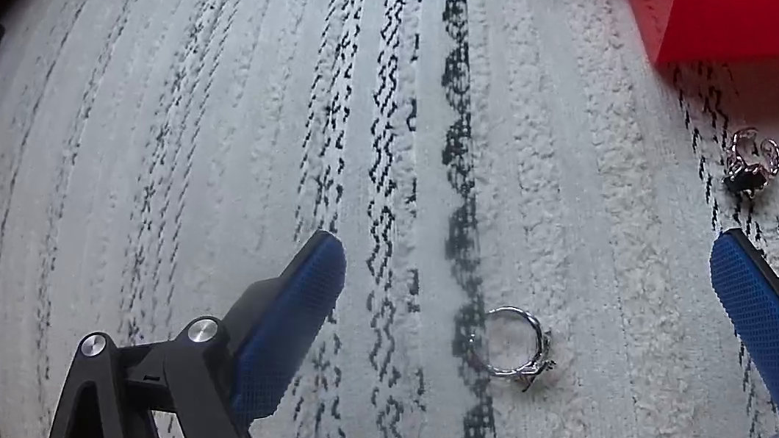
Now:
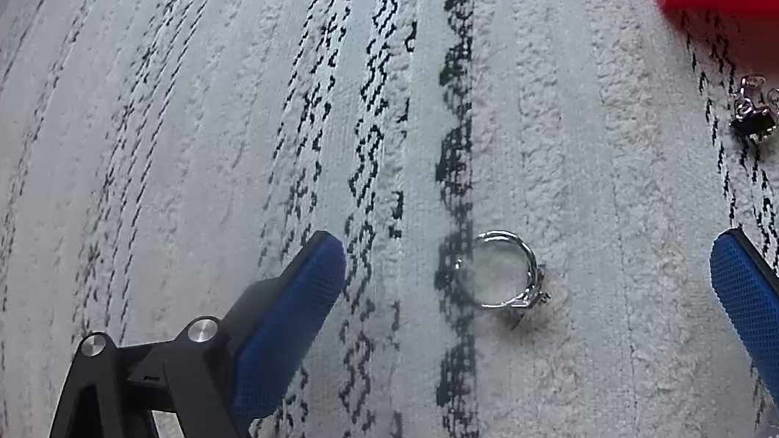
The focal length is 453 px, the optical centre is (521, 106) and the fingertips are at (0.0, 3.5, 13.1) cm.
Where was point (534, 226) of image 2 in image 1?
[540, 296]
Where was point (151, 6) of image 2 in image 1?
[159, 83]
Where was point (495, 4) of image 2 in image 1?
[490, 75]
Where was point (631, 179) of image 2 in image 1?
[628, 245]
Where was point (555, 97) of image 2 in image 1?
[553, 169]
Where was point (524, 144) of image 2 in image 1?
[526, 218]
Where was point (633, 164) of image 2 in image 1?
[630, 230]
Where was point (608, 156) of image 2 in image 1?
[606, 223]
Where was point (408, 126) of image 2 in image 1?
[417, 207]
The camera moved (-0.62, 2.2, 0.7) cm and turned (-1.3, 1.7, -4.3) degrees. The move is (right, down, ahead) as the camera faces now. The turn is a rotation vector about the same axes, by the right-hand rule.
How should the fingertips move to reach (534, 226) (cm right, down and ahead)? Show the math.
In image 1: (540, 296)
Lens distortion: too large to triangulate
Depth: about 12.9 cm
Right of the camera = (x - centre x) * depth / focal length = (534 - 521) * 12.9 / 453 = 0.4 cm
Down from the camera = (y - centre y) * depth / focal length = (226 - 106) * 12.9 / 453 = 3.4 cm
Offset = (right, down, depth) - fingertips = (0.4, 3.4, 12.9) - (0.0, 3.5, 13.1) = (0.4, -0.1, -0.2) cm
Is that point where the fingertips would close? yes
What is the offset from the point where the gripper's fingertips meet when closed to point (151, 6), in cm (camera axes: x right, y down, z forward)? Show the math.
In image 1: (159, 83)
Lens distortion: too large to triangulate
Depth: about 18.0 cm
Right of the camera: about -20.1 cm
Down from the camera: about -5.4 cm
Offset = (right, down, depth) - fingertips = (-20.1, -5.4, 18.0) - (0.0, 3.5, 13.1) = (-20.1, -8.9, 4.9) cm
Is that point where the fingertips would close? no
